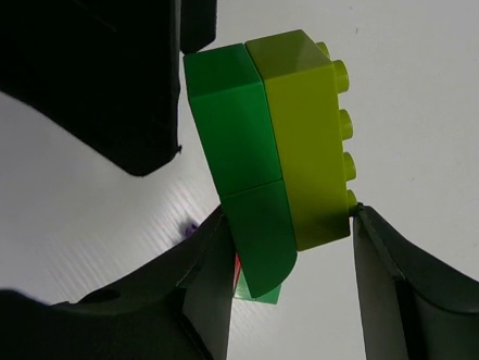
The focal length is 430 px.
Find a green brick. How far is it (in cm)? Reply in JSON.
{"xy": [226, 95], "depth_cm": 10.6}
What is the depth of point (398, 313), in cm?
8.1
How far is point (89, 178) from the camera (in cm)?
31.8
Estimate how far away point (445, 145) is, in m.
0.473
